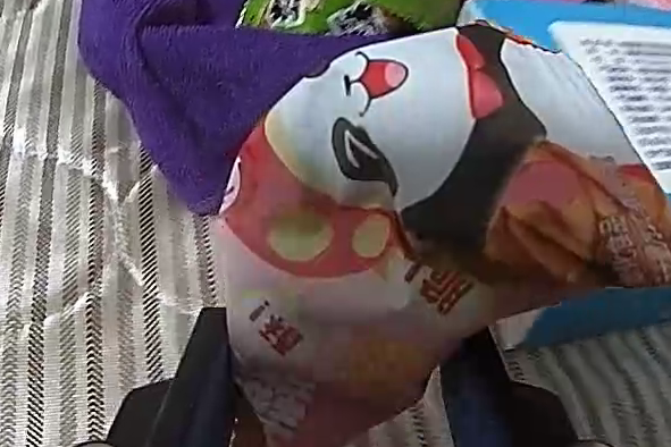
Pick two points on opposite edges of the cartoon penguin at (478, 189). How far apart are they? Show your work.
Physical size ≈ 6.3 cm
Endpoints: (227, 312), (619, 121)
Apparent size = √((619 − 227)² + (312 − 121)²) = 436 px
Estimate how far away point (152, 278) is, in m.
0.187
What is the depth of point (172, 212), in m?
0.204
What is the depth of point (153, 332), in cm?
17.6
